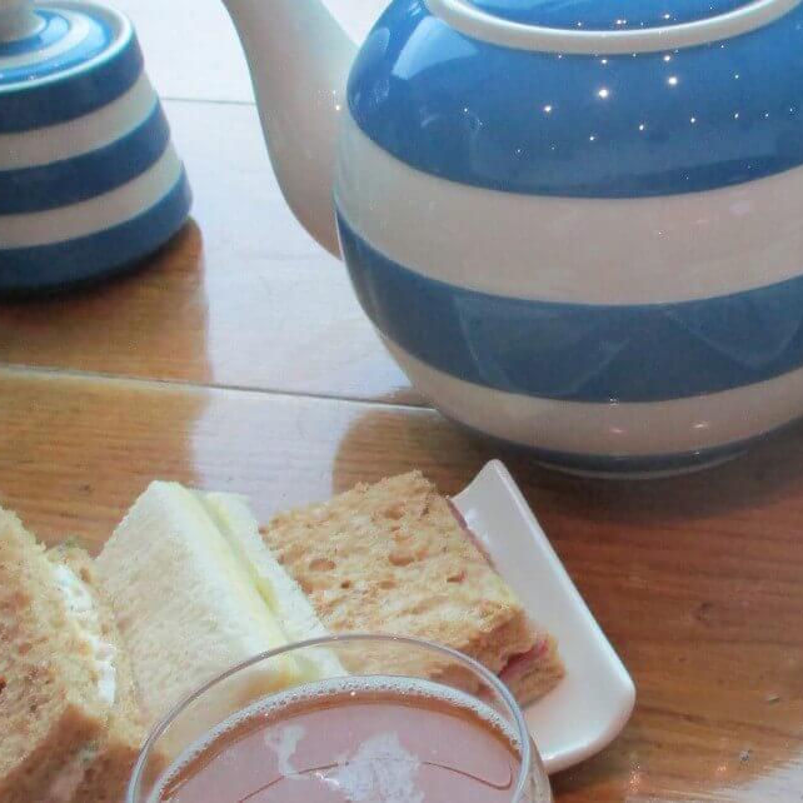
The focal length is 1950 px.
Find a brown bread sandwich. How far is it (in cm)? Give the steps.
Position in the image: (410, 580)
Opposite edges: (283, 513), (562, 667)
Apparent size = sqrt((562 - 283)^2 + (667 - 513)^2) = 319 px
Physical size ≈ 8.4 cm
Depth = focal length * physical size / apparent size = 1950 * 8.4 / 319 = 51.3 cm
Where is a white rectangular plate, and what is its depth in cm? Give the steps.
Position in the image: (555, 612)
Opposite edges: (488, 464), (600, 747)
Apparent size = sqrt((600 - 488)^2 + (747 - 464)^2) = 304 px
Physical size ≈ 8.0 cm
Depth = focal length * physical size / apparent size = 1950 * 8.0 / 304 = 51.3 cm
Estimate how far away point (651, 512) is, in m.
0.58
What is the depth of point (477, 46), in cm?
49.9
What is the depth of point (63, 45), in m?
0.67
